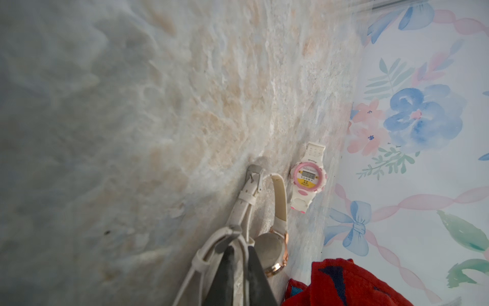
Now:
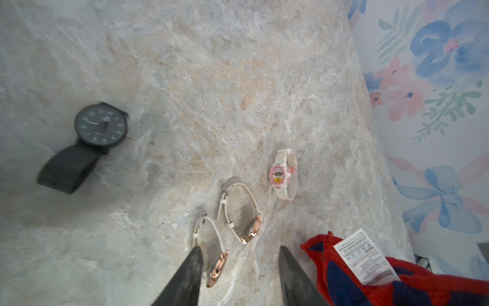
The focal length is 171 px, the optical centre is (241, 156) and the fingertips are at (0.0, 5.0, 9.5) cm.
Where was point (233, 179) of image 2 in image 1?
[263, 161]
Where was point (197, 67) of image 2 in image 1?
out of view
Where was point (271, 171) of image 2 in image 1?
[298, 167]
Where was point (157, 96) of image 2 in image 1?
out of view
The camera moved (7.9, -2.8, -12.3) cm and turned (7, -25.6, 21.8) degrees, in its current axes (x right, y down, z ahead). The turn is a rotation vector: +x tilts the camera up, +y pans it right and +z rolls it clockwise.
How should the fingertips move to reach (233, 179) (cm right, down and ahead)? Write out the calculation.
Same point in image 1: (263, 161)
Lens distortion: small
Corrected for the turn = (263, 161) rotated by (-7, 25.6, -21.8) degrees = (355, 158)
Parallax in x = 355 - 233 = 122 px
Pixels from centre = 355 - 241 = 114 px
Depth = (focal length × move right - pixels from centre × move ahead) / parallax = (171 × 7.9 - 114 × (-12.3)) / 122 = (1350.9 - (-1402.2)) / 122 = 2753.1 / 122 = 22.6 cm
Right of the camera ≈ -0.9 cm
Down from the camera ≈ 2.9 cm
Offset = (right, down, depth) - fingertips = (-0.9, 2.9, 22.6) - (0.0, 5.0, 9.5) = (-0.9, -2.1, 13.1) cm
Is that point where the fingertips would close? no
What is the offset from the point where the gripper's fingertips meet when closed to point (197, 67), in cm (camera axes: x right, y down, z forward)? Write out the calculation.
Same point in image 1: out of view, so can't triangulate
Estimated depth ≈ 22.9 cm
Right of the camera ≈ -5.9 cm
Down from the camera ≈ -11.2 cm
Offset = (right, down, depth) - fingertips = (-5.9, -11.2, 22.9) - (0.0, 5.0, 9.5) = (-5.9, -16.2, 13.4) cm
Is that point where the fingertips would close? no
